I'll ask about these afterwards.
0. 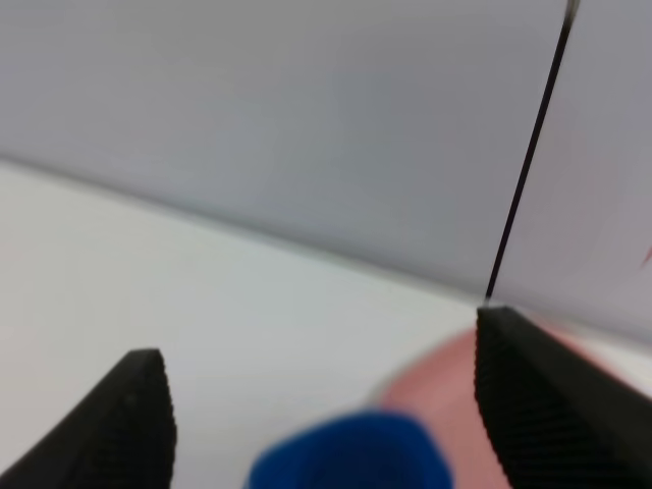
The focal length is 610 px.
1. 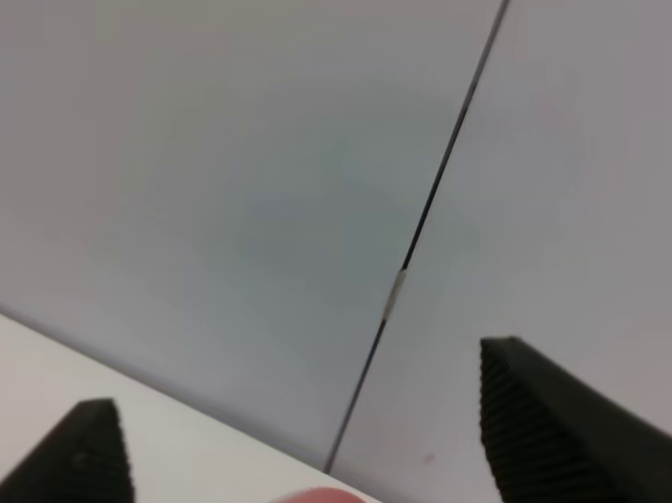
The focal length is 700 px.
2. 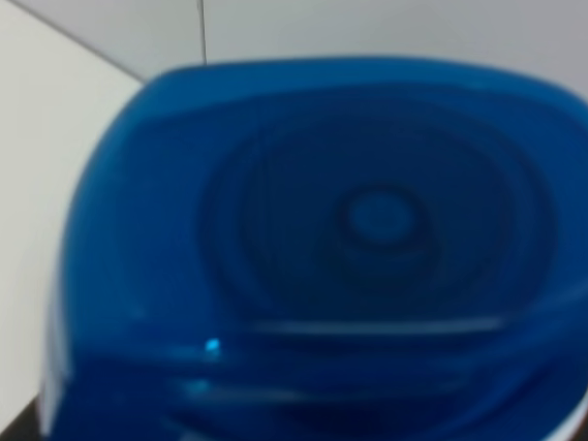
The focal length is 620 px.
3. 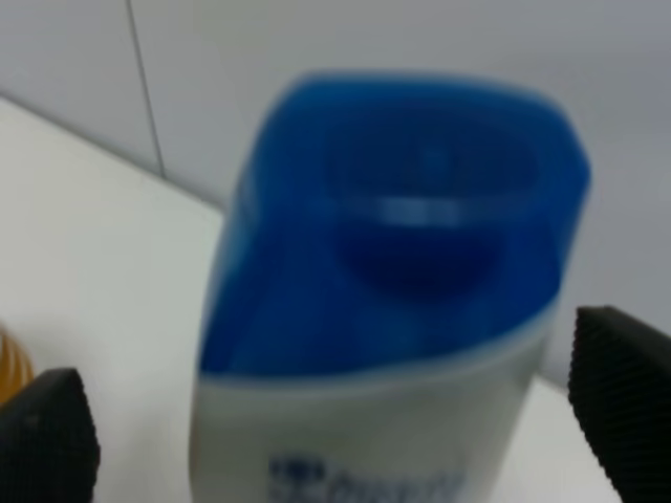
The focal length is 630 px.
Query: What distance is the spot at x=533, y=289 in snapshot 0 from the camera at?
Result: 44.0cm
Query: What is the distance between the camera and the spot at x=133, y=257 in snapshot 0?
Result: 45.8cm
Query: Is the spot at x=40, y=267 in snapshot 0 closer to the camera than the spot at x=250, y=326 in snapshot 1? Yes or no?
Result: Yes
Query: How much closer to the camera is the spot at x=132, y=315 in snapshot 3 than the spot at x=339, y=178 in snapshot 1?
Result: 17.3cm
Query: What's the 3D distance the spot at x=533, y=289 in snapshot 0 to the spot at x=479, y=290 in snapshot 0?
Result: 3.8cm
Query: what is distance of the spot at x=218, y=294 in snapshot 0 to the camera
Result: 43.1cm
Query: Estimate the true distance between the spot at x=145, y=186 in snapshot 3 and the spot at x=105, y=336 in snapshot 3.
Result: 11.2cm
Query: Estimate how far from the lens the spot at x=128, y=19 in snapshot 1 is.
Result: 45.5cm
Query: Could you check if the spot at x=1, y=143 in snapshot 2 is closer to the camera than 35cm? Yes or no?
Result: No
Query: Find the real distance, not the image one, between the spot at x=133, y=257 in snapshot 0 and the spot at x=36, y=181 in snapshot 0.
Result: 13.8cm
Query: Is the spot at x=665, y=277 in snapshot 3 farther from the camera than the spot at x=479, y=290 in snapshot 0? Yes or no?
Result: No
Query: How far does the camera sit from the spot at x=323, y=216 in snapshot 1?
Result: 48.3cm
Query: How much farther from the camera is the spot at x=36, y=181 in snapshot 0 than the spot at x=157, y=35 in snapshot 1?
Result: 7.2cm
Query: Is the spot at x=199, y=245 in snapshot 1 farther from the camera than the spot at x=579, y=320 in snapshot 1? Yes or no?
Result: Yes
